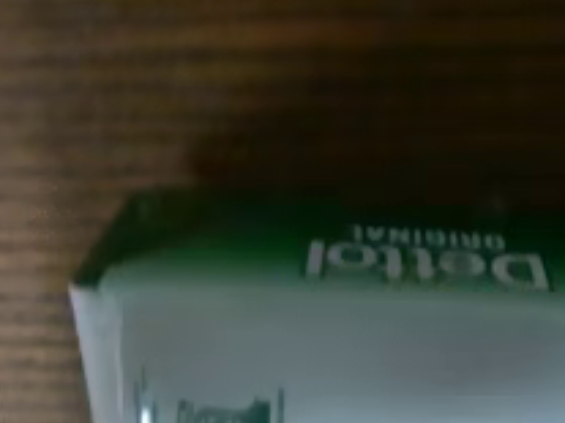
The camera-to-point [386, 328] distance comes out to 7.1 centimeters.
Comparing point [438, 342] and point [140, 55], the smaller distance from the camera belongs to point [438, 342].
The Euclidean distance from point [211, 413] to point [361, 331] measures 1.4 centimeters.
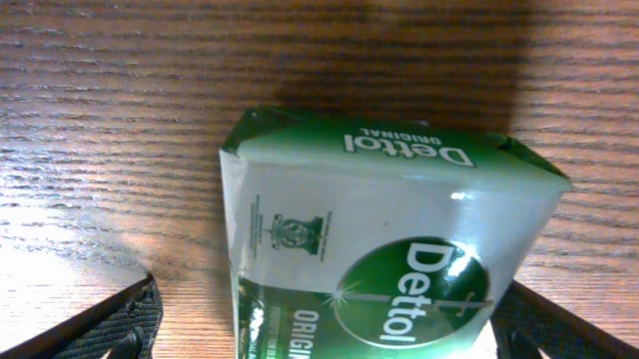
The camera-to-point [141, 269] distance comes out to 9.3 centimeters.
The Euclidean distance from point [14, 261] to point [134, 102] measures 6.5 centimeters.
